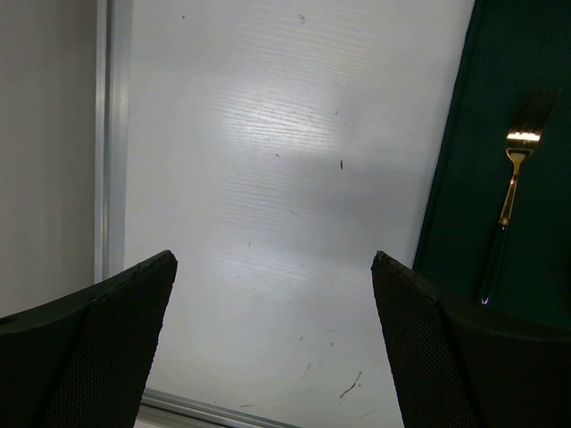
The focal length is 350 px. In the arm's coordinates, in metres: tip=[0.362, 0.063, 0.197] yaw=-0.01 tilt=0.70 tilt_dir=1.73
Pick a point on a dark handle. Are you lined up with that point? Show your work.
Dark handle: at (491, 269)
Spot straight below the gripper: (308, 197)
Gap right in the picture ≈ 0.164 m
Gap up in the picture ≈ -0.058 m
Picture right, in the arm's axes = (cos(yaw), sin(yaw)) = (cos(-0.01), sin(-0.01)) = (1.000, -0.010)
Picture up, in the arm's axes = (-sin(yaw), cos(yaw)) = (0.010, 1.000)
Move = gap right × picture right + gap up × picture up = 0.164 × (1.000, -0.010) + (-0.058) × (0.010, 1.000) = (0.163, -0.060) m
Target = tip + move = (0.362, 0.063) + (0.163, -0.060) = (0.525, 0.003) m
Distance to move = √(0.163² + (-0.060)²) = 0.174 m
Lined up (within 0.02 m)? 0.174 ≥ 0.02, so no
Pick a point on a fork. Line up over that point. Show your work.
Fork: at (524, 134)
Spot straight below the gripper: (308, 197)
Gap right in the picture ≈ 0.174 m
Gap up in the picture ≈ 0.059 m
Picture right, in the arm's axes = (cos(yaw), sin(yaw)) = (cos(-0.01), sin(-0.01)) = (1.000, -0.010)
Picture up, in the arm's axes = (-sin(yaw), cos(yaw)) = (0.010, 1.000)
Move = gap right × picture right + gap up × picture up = 0.174 × (1.000, -0.010) + 0.059 × (0.010, 1.000) = (0.175, 0.057) m
Target = tip + move = (0.362, 0.063) + (0.175, 0.057) = (0.537, 0.120) m
Distance to move = √(0.175² + 0.057²) = 0.184 m
Already lined up (within 0.02 m)? 0.184 ≥ 0.02, so no
